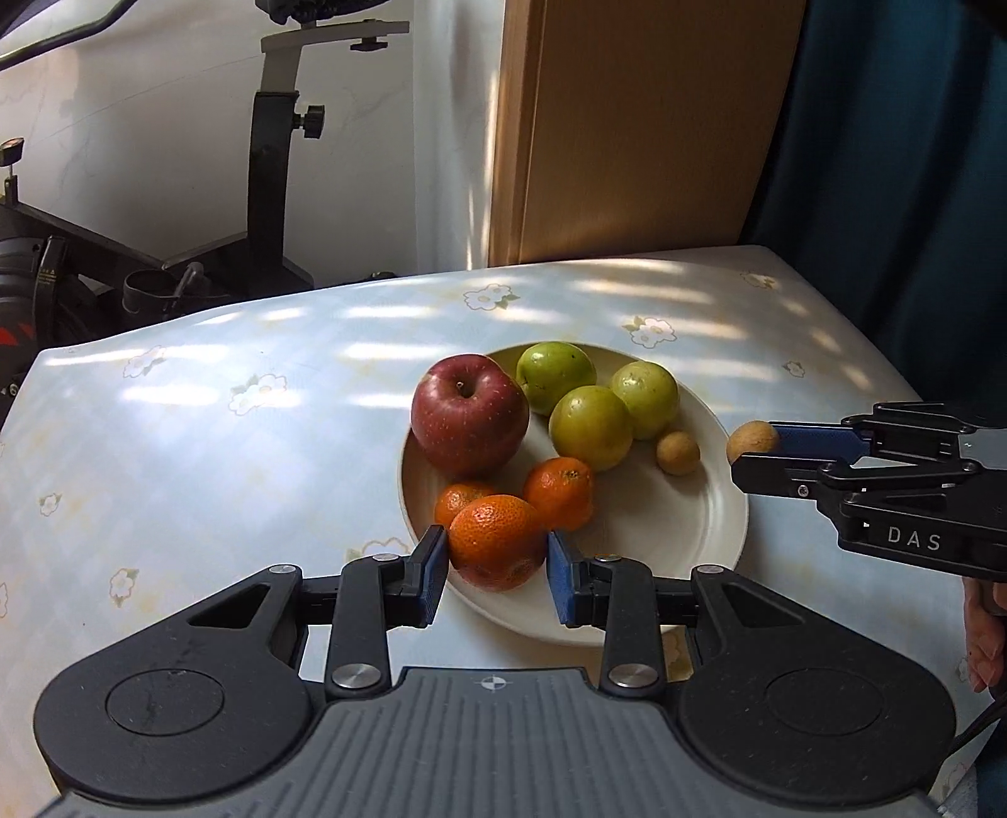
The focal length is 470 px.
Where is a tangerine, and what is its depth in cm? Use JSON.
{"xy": [498, 535], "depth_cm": 14.2}
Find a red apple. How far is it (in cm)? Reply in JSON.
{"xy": [470, 413], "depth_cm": 22.4}
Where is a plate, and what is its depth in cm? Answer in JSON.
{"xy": [673, 523], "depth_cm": 25.2}
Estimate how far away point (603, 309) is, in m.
0.385
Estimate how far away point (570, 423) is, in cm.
24.8
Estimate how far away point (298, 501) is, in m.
0.253
